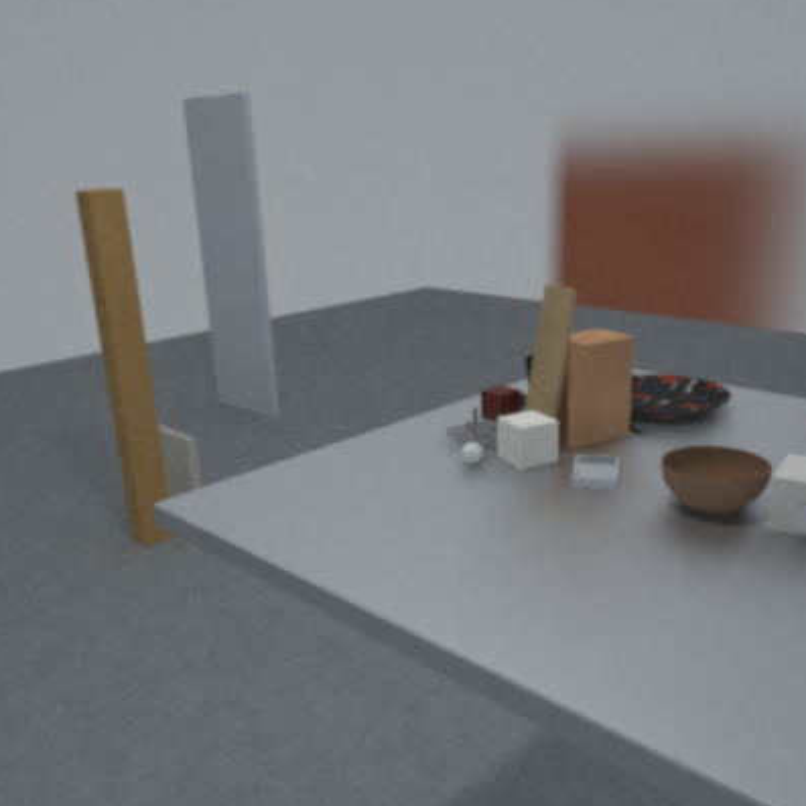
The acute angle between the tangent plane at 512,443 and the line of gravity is 0°.
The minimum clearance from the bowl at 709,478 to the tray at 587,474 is 2.1 inches.
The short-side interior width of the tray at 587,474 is 1.8 inches.
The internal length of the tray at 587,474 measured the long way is 2.8 inches.
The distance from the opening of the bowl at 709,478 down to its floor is 1.7 inches.
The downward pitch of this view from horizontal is 16°.
